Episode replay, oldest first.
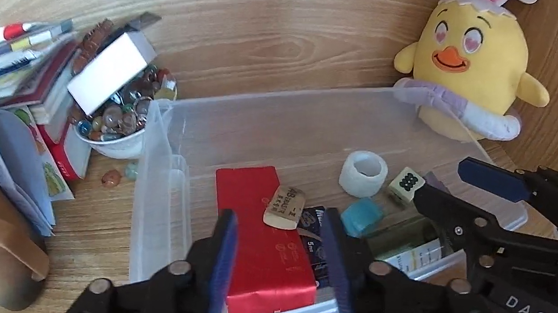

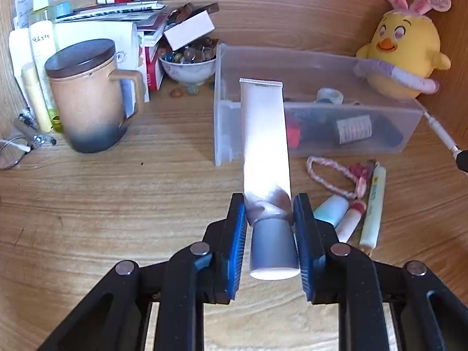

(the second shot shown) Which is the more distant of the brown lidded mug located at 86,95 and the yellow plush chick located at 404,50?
yellow plush chick
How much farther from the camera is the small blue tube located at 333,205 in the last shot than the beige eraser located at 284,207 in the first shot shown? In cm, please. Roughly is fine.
3
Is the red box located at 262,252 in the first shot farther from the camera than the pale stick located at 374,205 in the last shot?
No
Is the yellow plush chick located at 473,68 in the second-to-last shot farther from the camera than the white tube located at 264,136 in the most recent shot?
Yes
